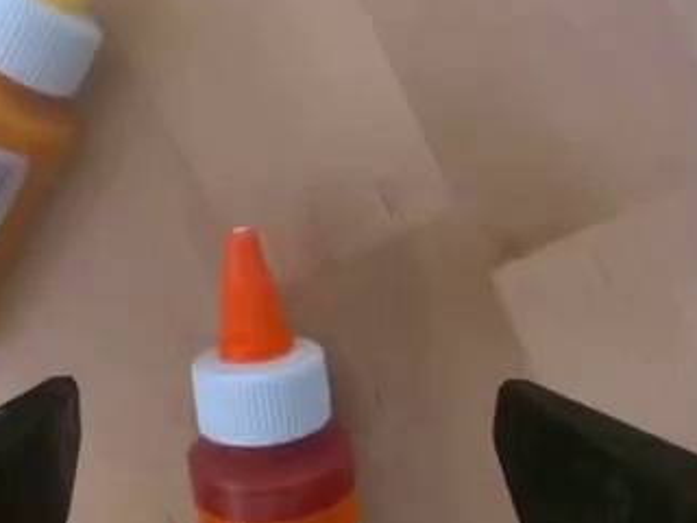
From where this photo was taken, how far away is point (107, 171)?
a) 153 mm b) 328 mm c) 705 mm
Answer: a
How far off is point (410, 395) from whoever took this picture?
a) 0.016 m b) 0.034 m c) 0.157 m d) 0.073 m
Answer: c
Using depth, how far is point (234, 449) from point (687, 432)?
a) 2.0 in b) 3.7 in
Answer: b
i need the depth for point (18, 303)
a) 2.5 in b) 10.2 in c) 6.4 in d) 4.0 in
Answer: c
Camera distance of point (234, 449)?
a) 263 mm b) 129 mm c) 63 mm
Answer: b
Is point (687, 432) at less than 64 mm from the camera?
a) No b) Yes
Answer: a
